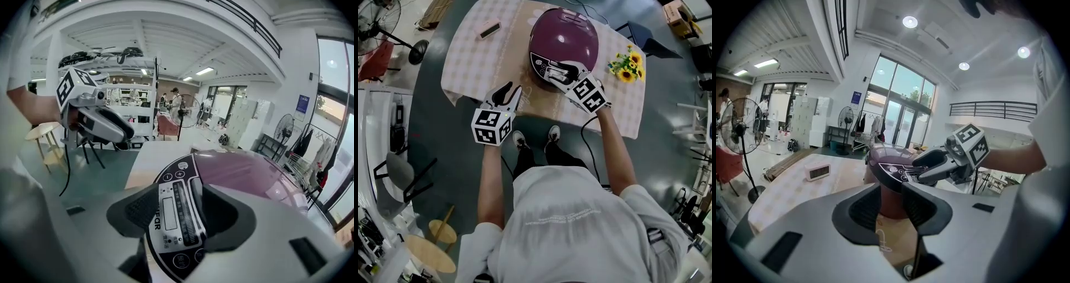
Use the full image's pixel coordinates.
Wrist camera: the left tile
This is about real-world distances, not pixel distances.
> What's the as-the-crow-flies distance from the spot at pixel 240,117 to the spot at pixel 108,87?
3.67 m
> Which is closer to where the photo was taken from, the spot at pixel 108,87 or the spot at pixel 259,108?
the spot at pixel 108,87
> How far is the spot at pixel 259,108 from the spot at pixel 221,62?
2.02 m
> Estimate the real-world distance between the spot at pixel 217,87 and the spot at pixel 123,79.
5.81 m
